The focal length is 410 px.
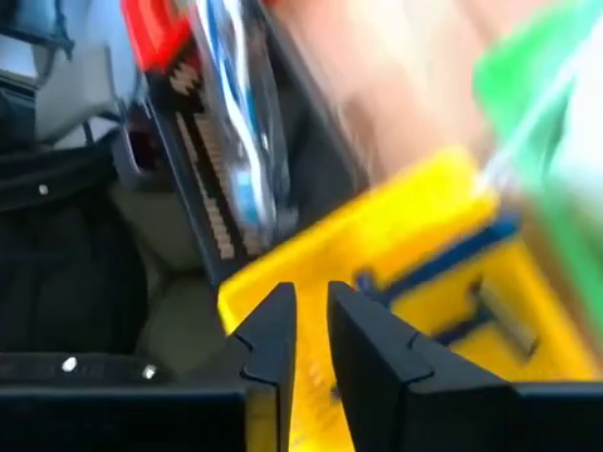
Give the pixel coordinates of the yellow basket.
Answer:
(408, 239)

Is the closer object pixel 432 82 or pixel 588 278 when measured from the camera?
pixel 588 278

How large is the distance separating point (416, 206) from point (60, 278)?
455mm

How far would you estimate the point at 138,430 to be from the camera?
0.034m

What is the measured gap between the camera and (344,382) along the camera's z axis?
0.288 ft

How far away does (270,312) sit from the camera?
0.273 ft

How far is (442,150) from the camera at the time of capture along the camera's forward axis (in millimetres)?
219

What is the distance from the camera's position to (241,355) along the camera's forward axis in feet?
0.213

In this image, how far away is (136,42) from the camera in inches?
11.38

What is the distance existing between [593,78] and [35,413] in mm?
161

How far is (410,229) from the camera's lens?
0.579 feet

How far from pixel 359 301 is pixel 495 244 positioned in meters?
0.082

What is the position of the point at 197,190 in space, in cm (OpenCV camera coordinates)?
(-6.9, -2.4, 26.6)

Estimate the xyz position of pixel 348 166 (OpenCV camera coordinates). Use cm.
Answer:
(2.2, -2.8, 19.3)

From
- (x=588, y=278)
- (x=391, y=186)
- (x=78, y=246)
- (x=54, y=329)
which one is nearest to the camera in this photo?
(x=588, y=278)

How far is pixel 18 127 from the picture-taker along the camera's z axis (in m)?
0.530

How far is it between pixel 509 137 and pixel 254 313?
0.113 m

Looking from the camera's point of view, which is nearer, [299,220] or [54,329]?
[299,220]
